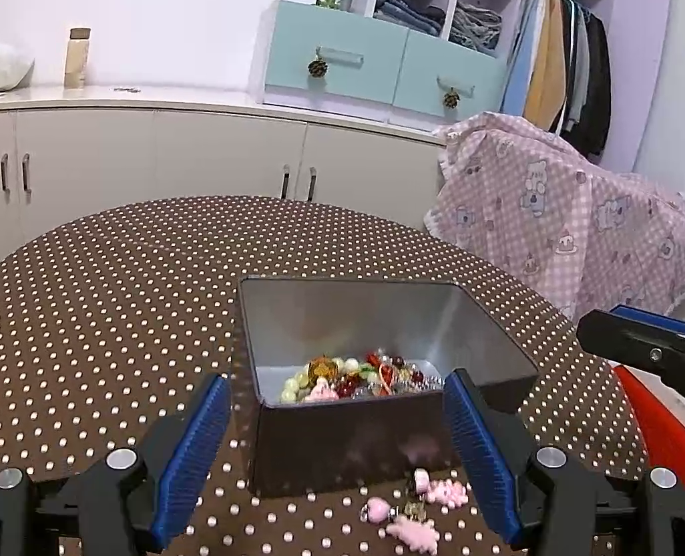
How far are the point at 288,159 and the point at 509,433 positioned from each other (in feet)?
3.195

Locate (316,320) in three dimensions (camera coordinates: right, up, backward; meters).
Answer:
(-0.015, -0.025, -0.239)

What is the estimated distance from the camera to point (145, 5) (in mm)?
1009

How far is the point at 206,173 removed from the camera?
93.7cm

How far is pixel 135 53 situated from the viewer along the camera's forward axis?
3.554 ft

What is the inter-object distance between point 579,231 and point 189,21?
4.195ft

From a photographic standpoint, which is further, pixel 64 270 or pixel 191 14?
pixel 191 14

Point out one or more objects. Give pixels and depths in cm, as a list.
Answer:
- polka-dot desk (100, 328): 24.0 cm
- low white cabinet (100, 155): 82.7 cm
- open wardrobe (567, 48): 105.7 cm

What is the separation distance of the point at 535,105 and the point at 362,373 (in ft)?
3.951

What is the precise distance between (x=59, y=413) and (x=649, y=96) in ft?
5.592

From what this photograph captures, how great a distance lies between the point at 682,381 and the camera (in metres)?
0.105

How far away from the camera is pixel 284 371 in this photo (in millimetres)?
247

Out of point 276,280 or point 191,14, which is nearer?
point 276,280

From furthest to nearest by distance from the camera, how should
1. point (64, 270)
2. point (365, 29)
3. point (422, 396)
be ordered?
point (365, 29)
point (64, 270)
point (422, 396)

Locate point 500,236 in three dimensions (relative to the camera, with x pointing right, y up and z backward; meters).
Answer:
(0.402, 0.106, -0.995)

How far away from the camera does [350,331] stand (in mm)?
251

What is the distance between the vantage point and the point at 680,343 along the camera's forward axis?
0.366 ft

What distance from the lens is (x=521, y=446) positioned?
7.8 centimetres
